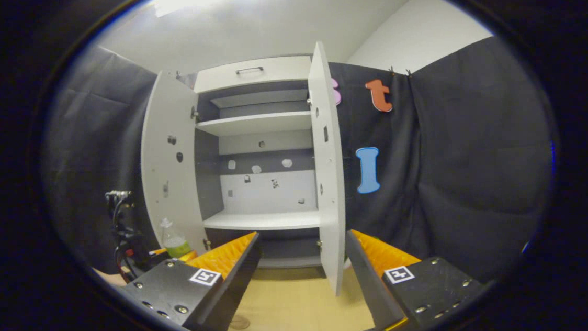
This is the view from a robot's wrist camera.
Taking depth into account, pixel (368, 53) and pixel (389, 128) are fifty-seven inches apart.
The z-distance from the camera to pixel (202, 65) is seventy-three inches.
The 3D distance between pixel (429, 169) and pixel (179, 105) comes to fifty-five inches.
